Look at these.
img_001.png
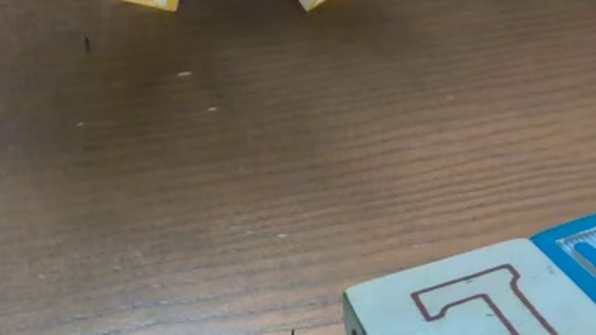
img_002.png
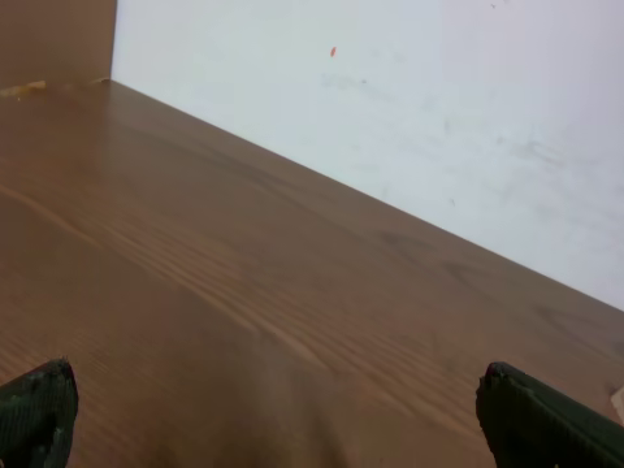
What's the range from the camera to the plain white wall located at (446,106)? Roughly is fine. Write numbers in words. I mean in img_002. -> fifty-five centimetres
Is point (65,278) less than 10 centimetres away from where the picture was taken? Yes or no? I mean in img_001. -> no
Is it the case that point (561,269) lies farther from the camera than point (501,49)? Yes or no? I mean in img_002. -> yes
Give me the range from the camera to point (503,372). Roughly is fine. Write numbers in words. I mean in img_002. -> nine centimetres
